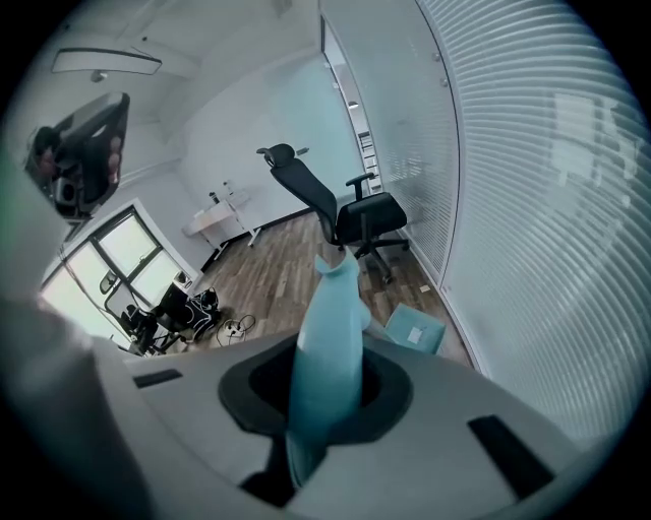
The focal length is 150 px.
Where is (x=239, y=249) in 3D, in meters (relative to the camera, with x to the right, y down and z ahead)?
(-1.648, -0.106, 2.686)

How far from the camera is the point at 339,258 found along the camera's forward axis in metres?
1.542

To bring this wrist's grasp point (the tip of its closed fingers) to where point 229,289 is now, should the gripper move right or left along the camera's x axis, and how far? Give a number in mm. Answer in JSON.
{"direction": "left", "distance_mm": 1256}

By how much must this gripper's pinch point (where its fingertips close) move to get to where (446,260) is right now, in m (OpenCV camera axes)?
(0.680, -0.021, 0.623)

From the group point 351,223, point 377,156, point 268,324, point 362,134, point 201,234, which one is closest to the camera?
point 351,223

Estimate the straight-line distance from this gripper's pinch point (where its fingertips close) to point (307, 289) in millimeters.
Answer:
1292

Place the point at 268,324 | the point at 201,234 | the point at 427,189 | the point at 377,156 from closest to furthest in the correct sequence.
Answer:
the point at 427,189
the point at 268,324
the point at 377,156
the point at 201,234

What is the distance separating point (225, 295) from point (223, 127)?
2.595m

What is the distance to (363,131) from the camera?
79.34 inches

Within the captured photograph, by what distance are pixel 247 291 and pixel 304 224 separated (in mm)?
1360

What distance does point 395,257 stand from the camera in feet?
4.132

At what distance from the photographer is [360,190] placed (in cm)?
126.0

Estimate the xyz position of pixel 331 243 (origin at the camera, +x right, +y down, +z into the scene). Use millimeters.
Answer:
(35, -83, 1075)

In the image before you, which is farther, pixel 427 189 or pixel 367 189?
pixel 367 189

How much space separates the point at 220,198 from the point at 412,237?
3.197 m

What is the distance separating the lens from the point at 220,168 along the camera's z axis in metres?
2.156

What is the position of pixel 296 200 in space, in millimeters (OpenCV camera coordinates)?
(-528, -973, 2619)

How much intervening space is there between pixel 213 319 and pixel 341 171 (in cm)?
270.1

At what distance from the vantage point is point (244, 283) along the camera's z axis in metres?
1.768

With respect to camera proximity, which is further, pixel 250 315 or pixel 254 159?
pixel 254 159

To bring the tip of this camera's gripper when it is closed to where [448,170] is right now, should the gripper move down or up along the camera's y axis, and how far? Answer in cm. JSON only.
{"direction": "up", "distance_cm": 42.1}

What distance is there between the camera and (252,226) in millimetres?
2906

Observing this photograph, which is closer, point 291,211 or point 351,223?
point 351,223

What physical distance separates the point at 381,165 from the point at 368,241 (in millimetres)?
900

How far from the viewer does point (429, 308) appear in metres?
0.829

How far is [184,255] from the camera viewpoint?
2.197m

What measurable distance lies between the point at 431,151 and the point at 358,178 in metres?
0.691
